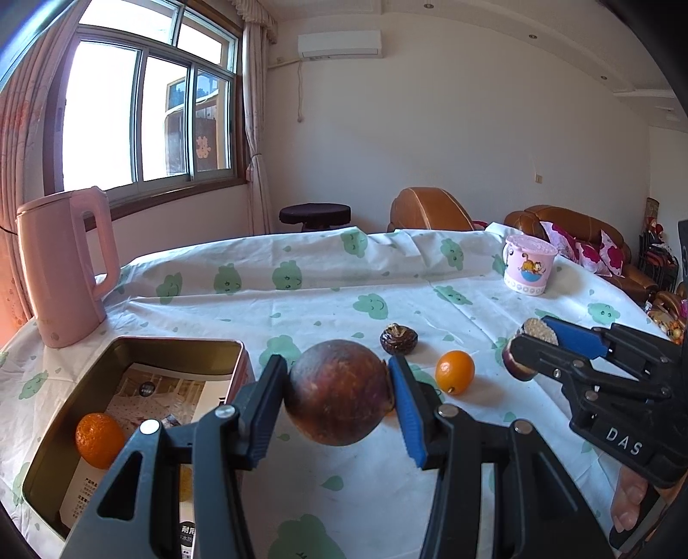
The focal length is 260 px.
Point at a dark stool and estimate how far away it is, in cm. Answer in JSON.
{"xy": [316, 216], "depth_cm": 195.6}
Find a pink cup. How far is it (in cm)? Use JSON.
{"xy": [529, 257], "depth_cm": 34.0}
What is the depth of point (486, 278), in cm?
41.9
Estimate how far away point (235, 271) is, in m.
0.372
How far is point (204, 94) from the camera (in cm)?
141.2
